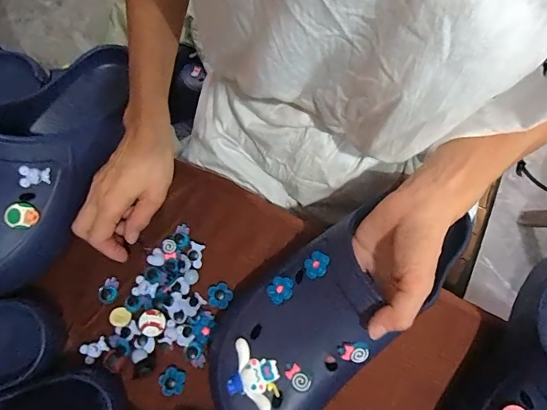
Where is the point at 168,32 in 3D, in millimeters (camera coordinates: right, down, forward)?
(-105, -171, 400)

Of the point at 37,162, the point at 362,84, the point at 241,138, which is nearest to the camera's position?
the point at 362,84

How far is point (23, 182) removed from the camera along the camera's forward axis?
1.231ft

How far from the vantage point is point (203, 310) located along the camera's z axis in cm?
41.8

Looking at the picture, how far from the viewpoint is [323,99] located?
360 millimetres

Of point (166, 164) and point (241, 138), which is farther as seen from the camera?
point (241, 138)

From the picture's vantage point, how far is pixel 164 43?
15.63 inches

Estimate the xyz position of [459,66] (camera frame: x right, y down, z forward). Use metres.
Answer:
(0.105, -0.079, 0.230)

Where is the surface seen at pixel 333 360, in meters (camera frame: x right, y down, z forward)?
(0.049, 0.128, 0.342)

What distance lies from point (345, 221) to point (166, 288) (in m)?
0.19

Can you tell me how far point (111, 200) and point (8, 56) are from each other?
22.0 centimetres

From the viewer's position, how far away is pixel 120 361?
40.9cm

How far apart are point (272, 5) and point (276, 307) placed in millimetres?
245

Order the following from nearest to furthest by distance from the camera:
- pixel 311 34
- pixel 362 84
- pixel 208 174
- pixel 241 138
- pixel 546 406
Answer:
pixel 311 34
pixel 362 84
pixel 546 406
pixel 208 174
pixel 241 138

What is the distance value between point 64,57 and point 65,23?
0.366 ft

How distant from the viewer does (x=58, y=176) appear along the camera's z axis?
393mm

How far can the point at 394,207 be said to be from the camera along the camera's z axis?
0.34 metres

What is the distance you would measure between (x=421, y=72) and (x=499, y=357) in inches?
11.37

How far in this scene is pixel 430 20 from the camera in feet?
0.69

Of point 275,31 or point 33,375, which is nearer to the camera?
point 275,31

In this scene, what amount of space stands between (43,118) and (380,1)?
1.244ft

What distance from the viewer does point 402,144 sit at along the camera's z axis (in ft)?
1.04

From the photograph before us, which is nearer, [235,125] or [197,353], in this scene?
[197,353]
